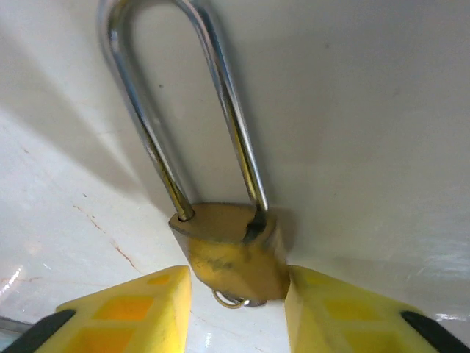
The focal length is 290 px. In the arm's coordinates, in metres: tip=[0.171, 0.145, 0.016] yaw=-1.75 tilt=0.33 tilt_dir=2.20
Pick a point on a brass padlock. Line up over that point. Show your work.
Brass padlock: at (231, 251)
Spot straight below the gripper: (237, 279)
Offset right in the picture ≈ 0.000 m
Offset up in the picture ≈ 0.026 m
Picture right, in the arm's axes = (cos(yaw), sin(yaw)) = (cos(-1.75), sin(-1.75)) = (-0.178, -0.984)
Picture up, in the arm's axes = (-sin(yaw), cos(yaw)) = (0.984, -0.178)
Move = offset right * picture right + offset up * picture up = 0.000 * (-0.178, -0.984) + 0.026 * (0.984, -0.178) = (0.026, -0.005) m
New position = tip + move = (0.171, 0.145) + (0.026, -0.005) = (0.197, 0.140) m
Length of the move = sqrt(0.026^2 + (-0.005)^2) = 0.026 m
Lined up before moving (within 0.02 m)? 0.026 >= 0.02, so no
